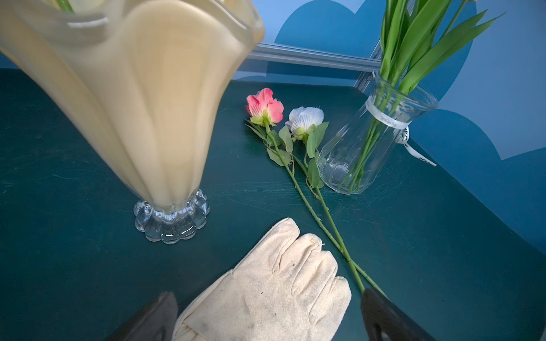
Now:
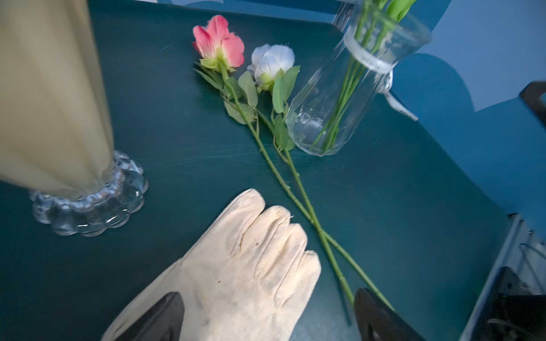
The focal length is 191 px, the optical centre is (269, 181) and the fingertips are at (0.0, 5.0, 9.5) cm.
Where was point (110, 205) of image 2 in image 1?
[185, 221]
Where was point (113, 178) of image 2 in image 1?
[192, 201]
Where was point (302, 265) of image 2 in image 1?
[334, 289]
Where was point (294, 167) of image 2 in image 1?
[324, 202]
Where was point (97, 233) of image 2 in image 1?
[173, 242]
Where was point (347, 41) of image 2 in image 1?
[368, 106]
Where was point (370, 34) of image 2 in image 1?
[386, 102]
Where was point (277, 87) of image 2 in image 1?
[310, 138]
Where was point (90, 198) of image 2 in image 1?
[176, 213]
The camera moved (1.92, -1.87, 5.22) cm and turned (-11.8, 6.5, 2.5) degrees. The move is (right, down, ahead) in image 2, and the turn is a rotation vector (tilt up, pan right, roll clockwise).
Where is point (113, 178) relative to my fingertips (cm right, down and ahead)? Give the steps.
In image 1: (192, 201)
Lens distortion: small
Corrected for the turn = (192, 201) rotated by (11.8, -6.5, -2.5) degrees = (166, 166)
Parallax in x = 166 - 113 = 53 px
Pixels from centre = 166 - 269 = -103 px
Depth = (focal length · move right - pixels from centre · move ahead) / parallax = (191 · 1.92 - (-103) · 5.22) / 53 = (366.72 - (-537.66)) / 53 = 904.38 / 53 = 17.1 cm
Right of the camera = (x - centre x) · depth / focal length = (113 - 269) · 17.1 / 191 = -14.0 cm
Down from the camera = (y - centre y) · depth / focal length = (178 - 181) · 17.1 / 191 = -0.3 cm
Offset = (right, down, depth) - fingertips = (-14.0, -0.3, 17.1) - (0.0, 5.0, 9.5) = (-14.0, -5.3, 7.6) cm
Between the fingers? no
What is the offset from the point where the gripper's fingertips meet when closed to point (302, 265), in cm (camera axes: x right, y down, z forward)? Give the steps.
In image 1: (334, 289)
Lens distortion: small, but non-square pixels can throw off triangulation
Estimated depth ≈ 22.4 cm
Right of the camera ≈ 3.8 cm
Down from the camera ≈ 9.1 cm
Offset = (right, down, depth) - fingertips = (3.8, 9.1, 22.4) - (0.0, 5.0, 9.5) = (3.8, 4.1, 12.9) cm
Between the fingers? no
